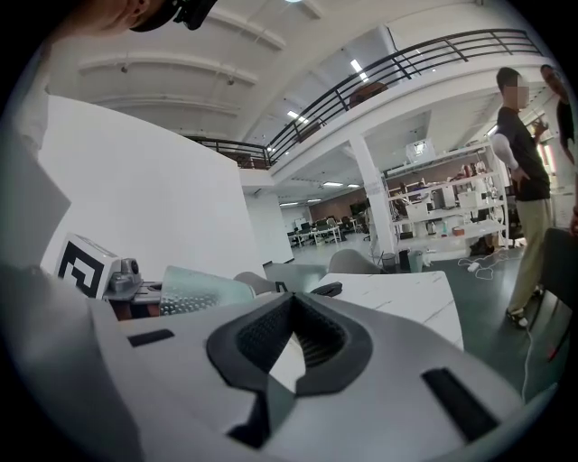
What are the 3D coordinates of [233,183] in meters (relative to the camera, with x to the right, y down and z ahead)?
(-0.673, -0.494, 1.418)

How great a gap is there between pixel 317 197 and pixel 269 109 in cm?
428.5

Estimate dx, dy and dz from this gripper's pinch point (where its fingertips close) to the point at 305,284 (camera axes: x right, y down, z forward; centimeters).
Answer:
(25.8, 111.1, 252.6)

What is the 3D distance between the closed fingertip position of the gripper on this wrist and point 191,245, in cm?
126.8

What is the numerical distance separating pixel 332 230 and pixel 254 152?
446.6cm

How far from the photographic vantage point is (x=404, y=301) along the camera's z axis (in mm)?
412

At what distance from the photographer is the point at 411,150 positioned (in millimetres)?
1592

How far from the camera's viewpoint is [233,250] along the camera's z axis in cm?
129.5

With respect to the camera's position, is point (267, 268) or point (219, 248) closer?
point (219, 248)

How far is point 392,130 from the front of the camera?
7.169 ft

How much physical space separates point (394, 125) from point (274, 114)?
5.191 metres

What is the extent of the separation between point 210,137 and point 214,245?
6.457 metres

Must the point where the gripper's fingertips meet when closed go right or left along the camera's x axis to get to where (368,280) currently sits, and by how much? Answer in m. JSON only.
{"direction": "right", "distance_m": 0.432}

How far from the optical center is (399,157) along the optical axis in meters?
3.569

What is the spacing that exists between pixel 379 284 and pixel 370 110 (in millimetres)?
2587

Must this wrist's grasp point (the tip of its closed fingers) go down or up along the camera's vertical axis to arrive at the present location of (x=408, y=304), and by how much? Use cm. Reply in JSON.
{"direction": "down", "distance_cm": 24.3}

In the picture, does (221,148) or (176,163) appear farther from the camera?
(221,148)

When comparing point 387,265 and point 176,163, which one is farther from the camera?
point 387,265

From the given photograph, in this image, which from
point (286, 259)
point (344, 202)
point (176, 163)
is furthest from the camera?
point (344, 202)

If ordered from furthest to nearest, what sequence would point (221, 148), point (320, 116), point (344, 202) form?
point (344, 202) → point (221, 148) → point (320, 116)

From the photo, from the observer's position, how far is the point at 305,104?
15.609 ft

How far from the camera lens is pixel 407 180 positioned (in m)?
4.551

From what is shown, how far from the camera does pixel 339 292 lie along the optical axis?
0.643 m

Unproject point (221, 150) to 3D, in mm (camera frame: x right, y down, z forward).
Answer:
(-2121, -2293, 3444)

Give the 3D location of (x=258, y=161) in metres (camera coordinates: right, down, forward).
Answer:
(-1.069, -2.030, 3.902)

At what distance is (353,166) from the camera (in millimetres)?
4093

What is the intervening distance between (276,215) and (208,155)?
3.940m
